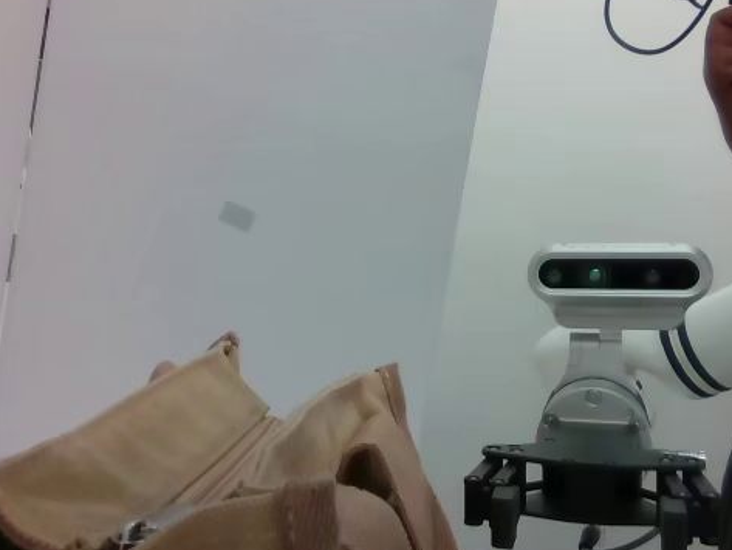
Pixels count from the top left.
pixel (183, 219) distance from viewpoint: 84.4 cm
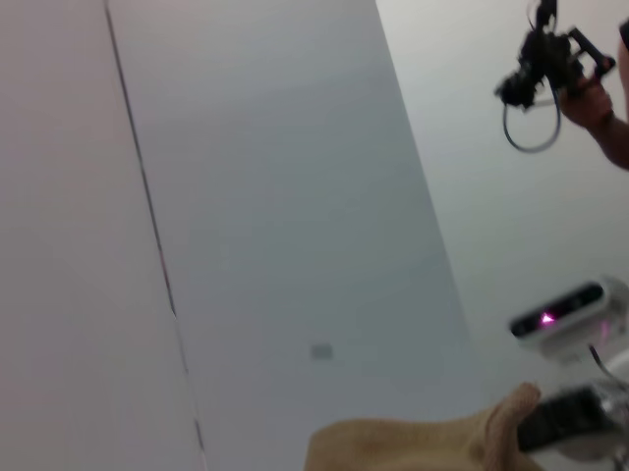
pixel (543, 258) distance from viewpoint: 142.5 cm
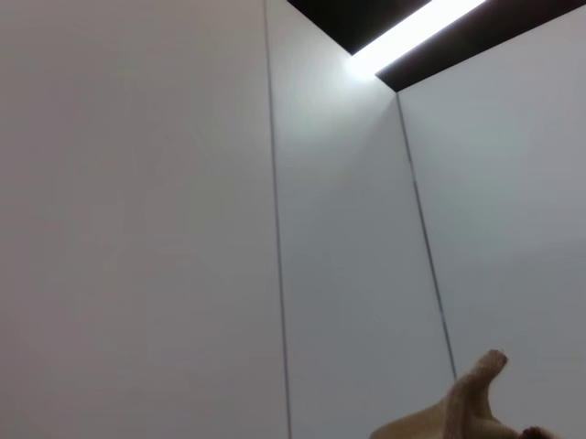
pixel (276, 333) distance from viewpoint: 59.6 cm
